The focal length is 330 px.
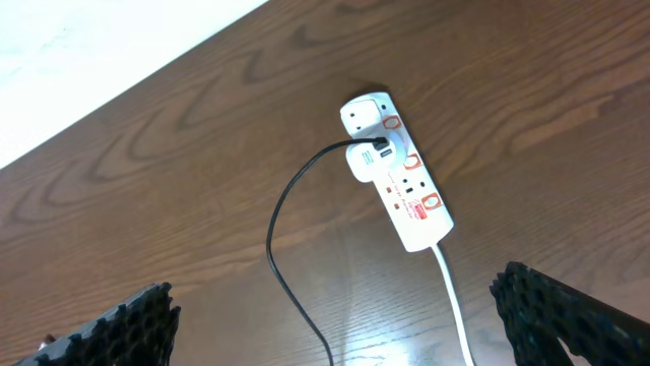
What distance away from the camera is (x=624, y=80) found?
0.37 meters

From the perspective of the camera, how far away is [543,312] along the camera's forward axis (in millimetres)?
74

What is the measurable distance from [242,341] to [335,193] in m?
0.26

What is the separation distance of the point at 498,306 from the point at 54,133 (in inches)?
29.39

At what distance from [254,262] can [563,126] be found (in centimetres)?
43.7

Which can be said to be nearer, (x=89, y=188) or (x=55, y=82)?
(x=55, y=82)

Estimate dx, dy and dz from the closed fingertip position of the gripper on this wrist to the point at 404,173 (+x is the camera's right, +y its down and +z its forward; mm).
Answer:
(102, -45, 310)

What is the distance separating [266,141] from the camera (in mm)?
485

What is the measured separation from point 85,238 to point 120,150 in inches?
6.53

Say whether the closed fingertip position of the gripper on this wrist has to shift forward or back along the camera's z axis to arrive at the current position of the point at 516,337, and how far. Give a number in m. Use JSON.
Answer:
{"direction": "back", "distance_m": 0.019}

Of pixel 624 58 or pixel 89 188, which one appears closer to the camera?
pixel 624 58

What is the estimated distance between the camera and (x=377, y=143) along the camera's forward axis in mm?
382

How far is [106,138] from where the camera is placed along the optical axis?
22.25 inches

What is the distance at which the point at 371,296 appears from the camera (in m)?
0.43

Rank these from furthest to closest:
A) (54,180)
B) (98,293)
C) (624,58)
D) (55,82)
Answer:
(54,180)
(98,293)
(55,82)
(624,58)

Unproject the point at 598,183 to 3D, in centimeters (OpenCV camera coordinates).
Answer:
(31.7, 0.3, 37.4)

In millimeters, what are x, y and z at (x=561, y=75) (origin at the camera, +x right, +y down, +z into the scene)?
(286, -126, 390)

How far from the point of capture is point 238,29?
506 millimetres

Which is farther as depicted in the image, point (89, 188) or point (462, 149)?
point (89, 188)

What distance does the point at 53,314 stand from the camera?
580 millimetres

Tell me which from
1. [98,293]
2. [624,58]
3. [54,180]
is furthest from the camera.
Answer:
[54,180]

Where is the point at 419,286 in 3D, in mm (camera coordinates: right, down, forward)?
(125, 134, 419)

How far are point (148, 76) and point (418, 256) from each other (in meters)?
0.51

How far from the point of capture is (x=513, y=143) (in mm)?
400

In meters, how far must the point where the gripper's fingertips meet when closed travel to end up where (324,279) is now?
0.37

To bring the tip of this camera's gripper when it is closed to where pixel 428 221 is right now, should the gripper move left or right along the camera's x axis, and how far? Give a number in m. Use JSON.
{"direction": "right", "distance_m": 0.127}

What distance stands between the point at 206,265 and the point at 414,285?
306 millimetres
